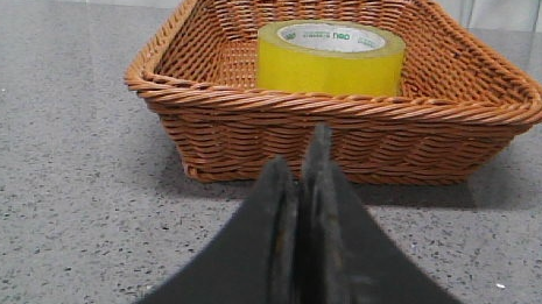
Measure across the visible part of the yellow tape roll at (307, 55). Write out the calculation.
Real span ≈ 10.3 cm
Edge pixels: (259, 52), (402, 63)
Span in the image = sqrt((402 - 259)^2 + (63 - 52)^2) = 143 px
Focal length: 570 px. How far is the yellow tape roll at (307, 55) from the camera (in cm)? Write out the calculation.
Depth = focal length * real span / span in the image = 570 * 10.3 / 143 = 41.1 cm
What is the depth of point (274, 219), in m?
0.093
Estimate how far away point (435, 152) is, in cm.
32.2
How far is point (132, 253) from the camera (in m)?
0.274
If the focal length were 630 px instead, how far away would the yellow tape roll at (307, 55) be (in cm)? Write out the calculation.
Depth = focal length * real span / span in the image = 630 * 10.3 / 143 = 45.4 cm
